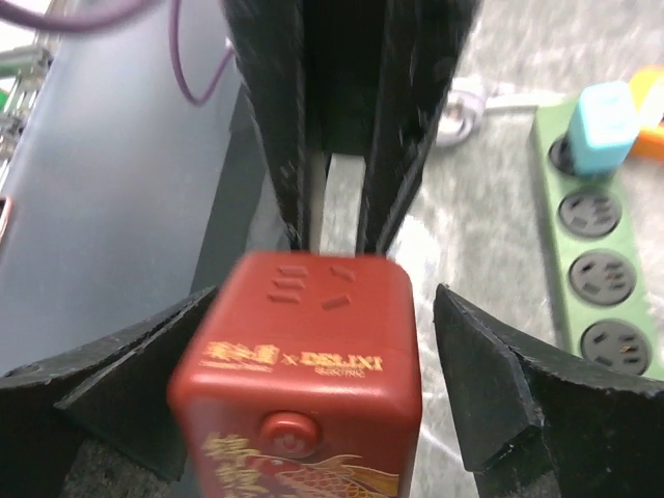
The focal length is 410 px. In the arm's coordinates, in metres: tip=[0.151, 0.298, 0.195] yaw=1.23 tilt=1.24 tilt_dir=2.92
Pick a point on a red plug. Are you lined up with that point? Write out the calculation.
Red plug: pixel (296, 389)
Spot straight below the gripper: (325, 297)
Gap right in the picture: about 0.015 m (measured parallel to the ground, though from here the point appears left of the landing spot)
Gap up in the picture: about -0.033 m
Picture right, in the arm's axes = (cos(yaw), sin(yaw)) = (cos(1.23), sin(1.23)) = (0.334, 0.942)
Picture up, in the arm's axes = (-sin(yaw), cos(yaw)) = (-0.942, 0.334)
Move = gap right * picture right + gap up * picture up = 0.015 * (0.334, 0.942) + (-0.033) * (-0.942, 0.334) = (0.036, 0.003) m
Goal = tip + move = (0.151, 0.298) + (0.036, 0.003) = (0.187, 0.301) m
Distance to move = sqrt(0.036^2 + 0.003^2) = 0.036 m
Lined up (within 0.02 m)? 0.036 >= 0.02, so no
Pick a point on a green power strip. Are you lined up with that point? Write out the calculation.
Green power strip: pixel (605, 324)
Spot straight below the gripper: (325, 297)
Gap right in the picture: about 0.123 m
Gap up in the picture: about 0.006 m (measured parallel to the ground, though from here the point appears below the landing spot)
Picture right, in the arm's axes = (cos(yaw), sin(yaw)) = (cos(1.23), sin(1.23)) = (0.334, 0.942)
Picture up, in the arm's axes = (-sin(yaw), cos(yaw)) = (-0.942, 0.334)
Move = gap right * picture right + gap up * picture up = 0.123 * (0.334, 0.942) + 0.006 * (-0.942, 0.334) = (0.035, 0.118) m
Goal = tip + move = (0.151, 0.298) + (0.035, 0.118) = (0.186, 0.416) m
Distance to move = sqrt(0.035^2 + 0.118^2) = 0.123 m
Lined up (within 0.02 m)? 0.123 >= 0.02, so no
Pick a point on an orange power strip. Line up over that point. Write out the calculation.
Orange power strip: pixel (646, 85)
Spot straight below the gripper: (325, 297)
Gap right in the picture: about 0.180 m
Gap up in the picture: about 0.170 m
Picture right, in the arm's axes = (cos(yaw), sin(yaw)) = (cos(1.23), sin(1.23)) = (0.334, 0.942)
Picture up, in the arm's axes = (-sin(yaw), cos(yaw)) = (-0.942, 0.334)
Move = gap right * picture right + gap up * picture up = 0.180 * (0.334, 0.942) + 0.170 * (-0.942, 0.334) = (-0.100, 0.226) m
Goal = tip + move = (0.151, 0.298) + (-0.100, 0.226) = (0.051, 0.524) m
Distance to move = sqrt((-0.100)^2 + 0.226^2) = 0.247 m
Lined up before the move (within 0.02 m)? 0.247 >= 0.02, so no
